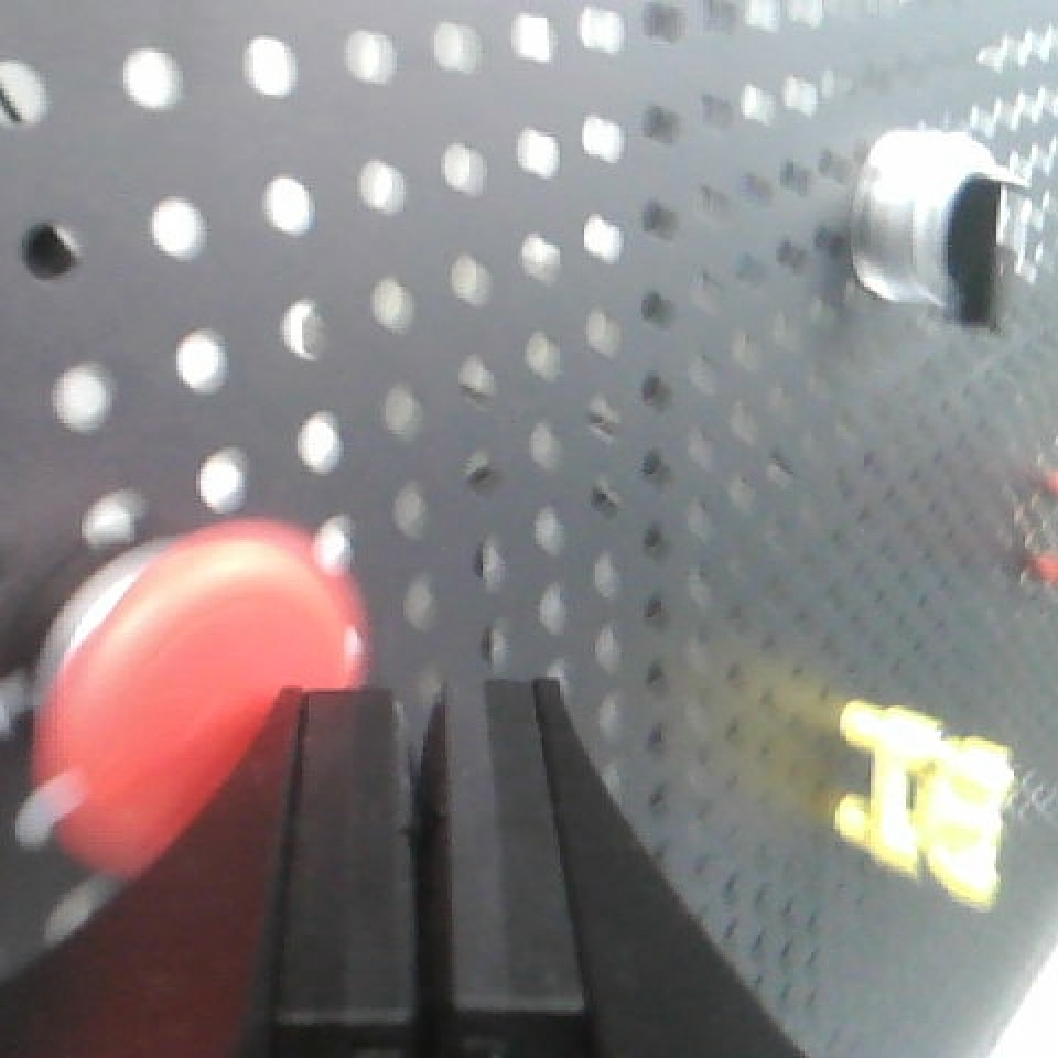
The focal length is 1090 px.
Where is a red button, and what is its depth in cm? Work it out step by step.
Location: (232, 618)
Edges: (76, 777), (318, 566)
Apparent size = sqrt((318 - 76)^2 + (777 - 566)^2) = 321 px
Real size ≈ 3.7 cm
Depth = focal length * real size / apparent size = 1090 * 3.7 / 321 = 12.6 cm
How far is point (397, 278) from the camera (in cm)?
15.6
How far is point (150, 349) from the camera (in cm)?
13.4
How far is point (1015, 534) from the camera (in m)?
0.381
